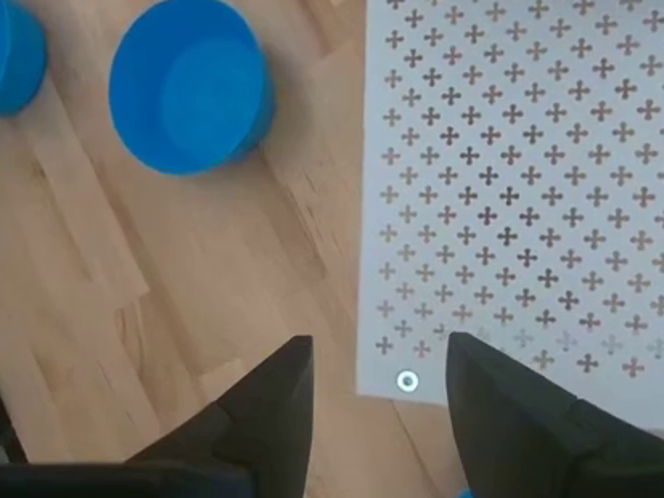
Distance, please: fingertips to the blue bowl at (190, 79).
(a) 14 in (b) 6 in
(a) 14 in
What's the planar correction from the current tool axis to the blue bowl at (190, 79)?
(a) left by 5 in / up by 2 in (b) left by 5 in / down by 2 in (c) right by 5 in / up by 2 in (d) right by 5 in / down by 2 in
(a) left by 5 in / up by 2 in
